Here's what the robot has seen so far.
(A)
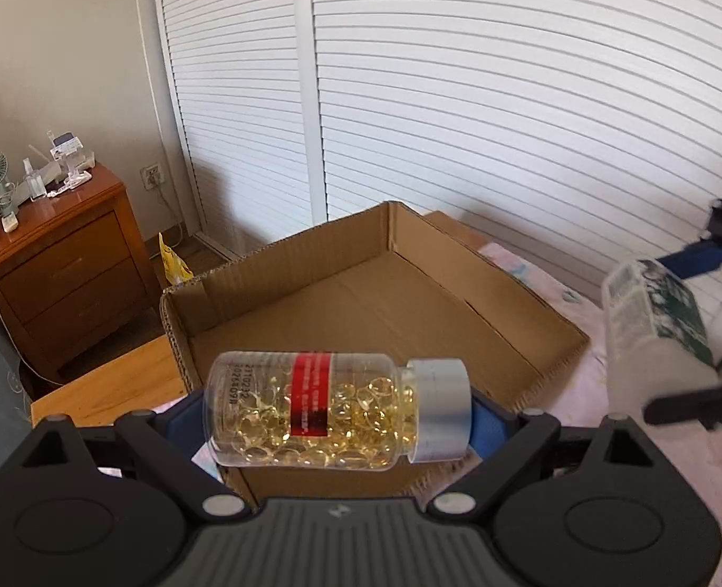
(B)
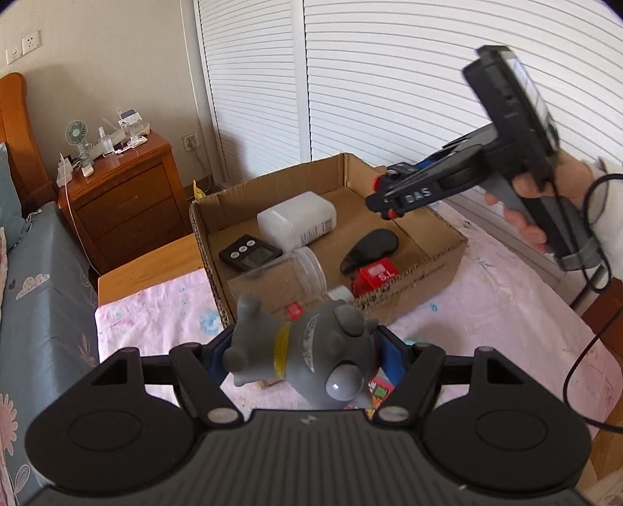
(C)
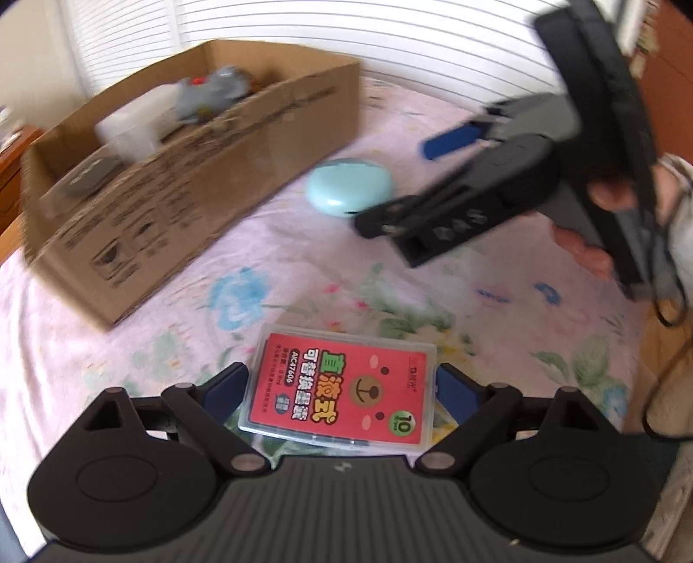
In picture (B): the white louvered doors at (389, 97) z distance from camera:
0.529 m.
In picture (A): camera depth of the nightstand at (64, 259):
0.781 m.
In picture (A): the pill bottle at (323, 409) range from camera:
0.122 m.
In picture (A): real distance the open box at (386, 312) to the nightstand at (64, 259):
0.876 m.
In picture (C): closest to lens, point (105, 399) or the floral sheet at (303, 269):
Point (105, 399).
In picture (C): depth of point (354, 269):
0.188 m.
